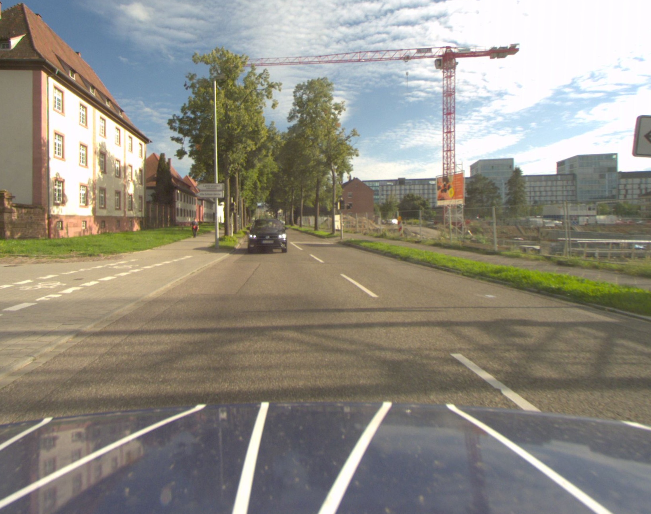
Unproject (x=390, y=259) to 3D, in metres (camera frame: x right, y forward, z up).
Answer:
(2.65, 16.78, -0.05)

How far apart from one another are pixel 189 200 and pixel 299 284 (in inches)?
2721

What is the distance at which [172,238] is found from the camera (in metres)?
23.7

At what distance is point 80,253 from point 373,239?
1906 centimetres

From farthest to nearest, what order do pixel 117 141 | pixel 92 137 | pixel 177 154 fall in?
1. pixel 117 141
2. pixel 92 137
3. pixel 177 154

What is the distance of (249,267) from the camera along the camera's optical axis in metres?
11.8

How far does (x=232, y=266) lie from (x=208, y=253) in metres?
5.11

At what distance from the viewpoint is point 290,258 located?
15581 mm

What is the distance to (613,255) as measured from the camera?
16792 millimetres

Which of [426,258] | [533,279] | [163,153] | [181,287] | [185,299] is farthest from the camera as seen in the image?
[163,153]

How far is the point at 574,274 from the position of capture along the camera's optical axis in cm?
1188

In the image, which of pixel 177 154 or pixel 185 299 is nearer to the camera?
pixel 185 299

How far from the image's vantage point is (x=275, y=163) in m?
55.2

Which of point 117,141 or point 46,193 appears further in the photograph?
point 117,141

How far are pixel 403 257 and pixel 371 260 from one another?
1.35 metres

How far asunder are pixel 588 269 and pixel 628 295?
4683 millimetres

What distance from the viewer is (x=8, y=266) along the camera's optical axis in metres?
11.2

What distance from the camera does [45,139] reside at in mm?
20945

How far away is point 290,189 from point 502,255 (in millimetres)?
48064

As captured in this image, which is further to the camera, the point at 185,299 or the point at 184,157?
the point at 184,157

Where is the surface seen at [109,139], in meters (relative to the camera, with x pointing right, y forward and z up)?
(-20.60, 30.52, 11.08)

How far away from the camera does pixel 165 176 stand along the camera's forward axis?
5520cm

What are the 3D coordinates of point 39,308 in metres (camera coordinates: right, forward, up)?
(-5.27, 5.99, -0.97)
